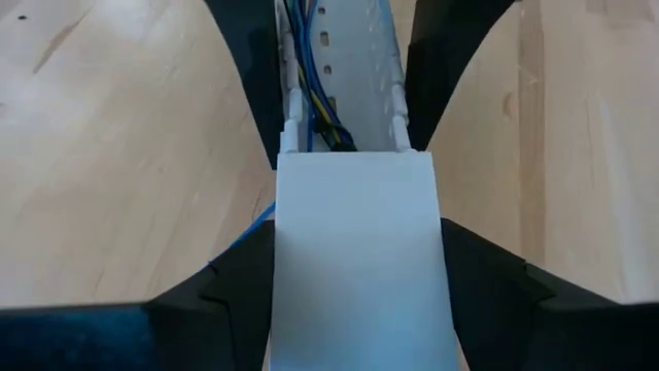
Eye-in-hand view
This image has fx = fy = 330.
I want to know how far pixel column 78, row 280 is from the camera. (in cm) Reply in plain English.
=> Around 12.8 centimetres.
Is pixel column 538, row 31 or is pixel column 399, row 229 the farther one from the camera? Reply in plain English.
=> Pixel column 538, row 31, it's more distant.
Of pixel column 346, row 328 and pixel column 595, row 28, is the latter farther from the camera? (Y/N)
=> Y
Depth to the flat white cover at pixel column 354, row 258, please. (in cm) Reply in plain English.
=> Somewhere near 9.3 centimetres.
How far does the camera sit from pixel column 510, row 264? (in cm) Reply in plain English.
=> Close to 7.5 centimetres.
I'd like the distance from the camera to pixel column 445, row 328. (in cm) Reply in plain English.
=> 8.6 centimetres, roughly.
